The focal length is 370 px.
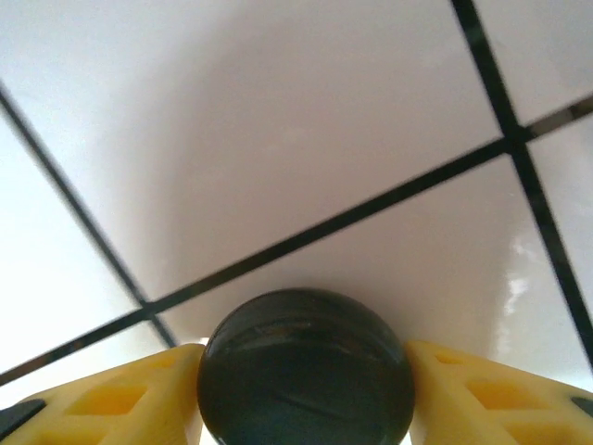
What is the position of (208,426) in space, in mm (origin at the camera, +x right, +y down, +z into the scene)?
(-20, 46, 83)

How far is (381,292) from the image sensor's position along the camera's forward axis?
9.0 cm

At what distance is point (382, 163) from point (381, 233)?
0.02m

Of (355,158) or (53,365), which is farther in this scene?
(53,365)

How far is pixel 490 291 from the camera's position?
8.7cm

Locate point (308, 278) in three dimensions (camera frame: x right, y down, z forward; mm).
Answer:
(3, 13, 91)

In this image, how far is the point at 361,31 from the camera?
0.07m

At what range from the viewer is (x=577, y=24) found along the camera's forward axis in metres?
0.07

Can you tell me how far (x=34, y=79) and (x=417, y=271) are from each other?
10.0 cm

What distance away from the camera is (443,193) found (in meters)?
0.08

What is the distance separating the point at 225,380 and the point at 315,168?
0.05 m

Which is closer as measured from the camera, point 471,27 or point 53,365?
point 471,27

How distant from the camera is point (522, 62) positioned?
0.235 ft

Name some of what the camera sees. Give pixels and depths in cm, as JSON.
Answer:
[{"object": "puck", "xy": [306, 371], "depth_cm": 7.7}]

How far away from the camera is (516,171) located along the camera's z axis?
78 mm

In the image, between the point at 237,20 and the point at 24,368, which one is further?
the point at 24,368

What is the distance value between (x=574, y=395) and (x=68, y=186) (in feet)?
0.38

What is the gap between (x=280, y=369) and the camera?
0.255ft
